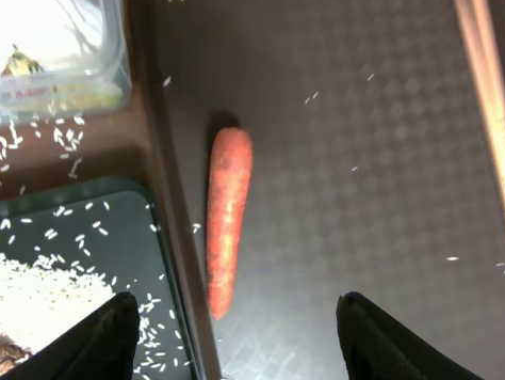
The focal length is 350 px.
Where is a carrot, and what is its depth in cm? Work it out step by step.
Location: (231, 151)
Edges: (217, 318), (234, 128)
Size in pixels = sqrt((234 - 217)^2 + (318 - 128)^2) = 191 px
Physical size ≈ 13.5 cm
Distance from the camera = focal length * physical size / size in pixels = 350 * 13.5 / 191 = 24.7 cm
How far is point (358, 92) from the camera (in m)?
0.274
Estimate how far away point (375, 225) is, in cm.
27.3
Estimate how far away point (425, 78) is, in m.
0.281
